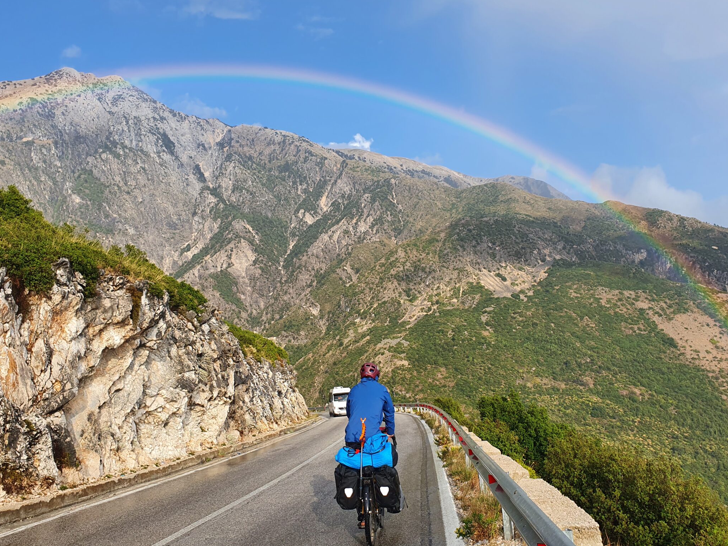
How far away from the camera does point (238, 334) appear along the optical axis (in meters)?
35.6

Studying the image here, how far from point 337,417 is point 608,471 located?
131ft

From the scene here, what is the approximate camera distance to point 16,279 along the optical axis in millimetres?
11401

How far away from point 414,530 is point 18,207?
56.2 feet

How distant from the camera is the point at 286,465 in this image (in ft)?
42.0

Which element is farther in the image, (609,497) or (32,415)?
(609,497)

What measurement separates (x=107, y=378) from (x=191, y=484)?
5.35m

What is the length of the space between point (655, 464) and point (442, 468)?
5.98 metres

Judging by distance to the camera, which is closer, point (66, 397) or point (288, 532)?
point (288, 532)

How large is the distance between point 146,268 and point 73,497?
1124cm

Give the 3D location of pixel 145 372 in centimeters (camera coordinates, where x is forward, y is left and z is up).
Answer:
(1563, 722, -332)

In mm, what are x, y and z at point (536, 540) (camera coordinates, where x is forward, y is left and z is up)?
(3936, -1504, -2318)

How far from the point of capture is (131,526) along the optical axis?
271 inches

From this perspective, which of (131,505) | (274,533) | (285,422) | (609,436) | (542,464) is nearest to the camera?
(274,533)

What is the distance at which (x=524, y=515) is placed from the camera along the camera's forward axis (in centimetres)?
441

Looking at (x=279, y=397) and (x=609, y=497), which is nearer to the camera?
(x=609, y=497)

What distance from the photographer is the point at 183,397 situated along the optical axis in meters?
17.1

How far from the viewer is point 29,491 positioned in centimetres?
883

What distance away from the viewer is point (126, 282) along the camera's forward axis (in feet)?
50.2

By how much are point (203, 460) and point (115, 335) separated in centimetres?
470

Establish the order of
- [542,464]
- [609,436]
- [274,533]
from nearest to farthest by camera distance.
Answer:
[274,533]
[542,464]
[609,436]

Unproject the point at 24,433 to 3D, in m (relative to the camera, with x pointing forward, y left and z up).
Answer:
(9.29, 6.59, -3.13)

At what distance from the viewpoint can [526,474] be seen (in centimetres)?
726
